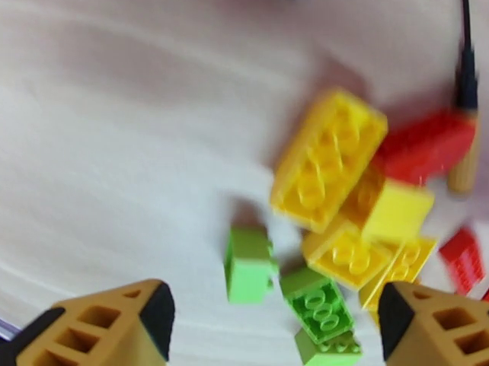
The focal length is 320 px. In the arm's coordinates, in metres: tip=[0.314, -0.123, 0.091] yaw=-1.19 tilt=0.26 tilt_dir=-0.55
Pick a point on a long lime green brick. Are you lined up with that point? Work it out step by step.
Long lime green brick: pixel (312, 295)
Where the gripper would land: (243, 183)
Error right in the image ≈ 0.036 m
Error up in the image ≈ -0.071 m
Image right, in the arm's axes = (cos(yaw), sin(yaw)) = (cos(-1.19), sin(-1.19)) = (0.372, -0.928)
Image up, in the arm's axes = (-sin(yaw), cos(yaw)) = (0.928, 0.372)
Move = error right × image right + error up × image up = 0.036 × (0.372, -0.928) + (-0.071) × (0.928, 0.372) = (-0.052, -0.060) m
New position = tip + move = (0.314, -0.123) + (-0.052, -0.060) = (0.262, -0.183) m
Length of the move = √((-0.052)² + (-0.060)²) = 0.079 m
Lined up (within 0.02 m)? 0.079 ≥ 0.02, so no
